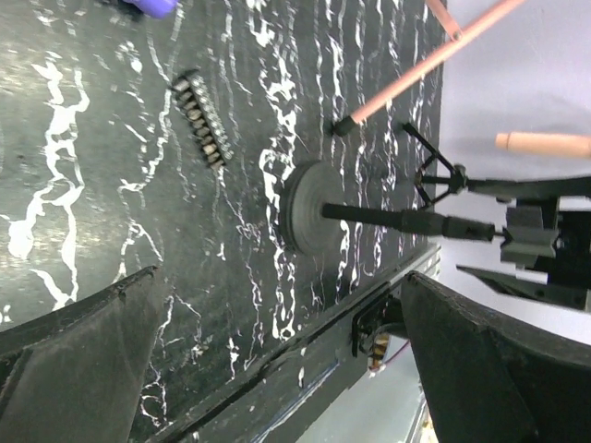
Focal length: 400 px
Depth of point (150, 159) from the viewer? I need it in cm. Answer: around 28.2 cm
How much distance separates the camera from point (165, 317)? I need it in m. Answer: around 0.312 m
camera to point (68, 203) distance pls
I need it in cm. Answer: around 24.0 cm
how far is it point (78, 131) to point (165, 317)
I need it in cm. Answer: around 15.2 cm
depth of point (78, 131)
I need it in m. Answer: around 0.239 m
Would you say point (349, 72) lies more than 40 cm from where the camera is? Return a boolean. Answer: true
